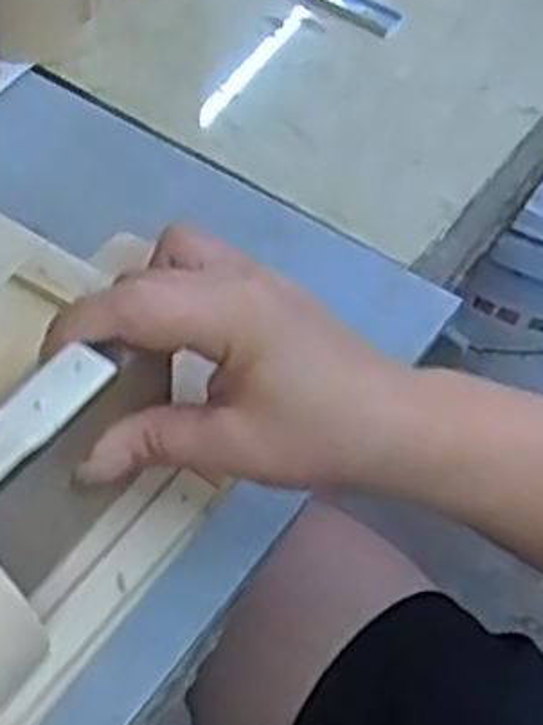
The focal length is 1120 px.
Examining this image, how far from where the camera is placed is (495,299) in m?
1.09

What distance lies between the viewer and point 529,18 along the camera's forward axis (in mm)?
626

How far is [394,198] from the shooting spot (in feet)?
1.81

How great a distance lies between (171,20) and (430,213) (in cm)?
18.2

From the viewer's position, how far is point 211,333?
34.1 cm

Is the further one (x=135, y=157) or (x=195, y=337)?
(x=135, y=157)

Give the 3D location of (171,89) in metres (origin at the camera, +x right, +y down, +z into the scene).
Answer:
(-0.052, -0.141, 0.576)

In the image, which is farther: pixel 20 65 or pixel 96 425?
pixel 20 65

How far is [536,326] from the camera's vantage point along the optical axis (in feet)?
3.63

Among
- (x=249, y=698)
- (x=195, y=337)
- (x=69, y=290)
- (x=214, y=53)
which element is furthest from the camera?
(x=214, y=53)

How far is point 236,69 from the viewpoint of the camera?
1.971 feet

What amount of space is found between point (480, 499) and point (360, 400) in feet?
0.16

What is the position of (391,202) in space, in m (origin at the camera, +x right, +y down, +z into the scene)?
(0.057, -0.077, 0.550)

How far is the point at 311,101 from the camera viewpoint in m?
0.59

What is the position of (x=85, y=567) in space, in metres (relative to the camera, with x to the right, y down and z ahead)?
(-0.061, 0.067, 0.362)

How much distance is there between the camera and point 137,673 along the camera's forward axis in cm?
39.7

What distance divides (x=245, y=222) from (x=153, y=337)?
20.4 centimetres

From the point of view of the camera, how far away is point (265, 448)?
13.85 inches

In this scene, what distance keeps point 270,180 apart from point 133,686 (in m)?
0.26

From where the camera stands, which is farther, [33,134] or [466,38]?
[466,38]

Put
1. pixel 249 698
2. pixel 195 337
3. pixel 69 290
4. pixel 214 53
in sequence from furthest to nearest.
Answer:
1. pixel 214 53
2. pixel 249 698
3. pixel 69 290
4. pixel 195 337

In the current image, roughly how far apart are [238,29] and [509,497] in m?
0.36

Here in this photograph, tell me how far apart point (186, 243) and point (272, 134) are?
0.21 m
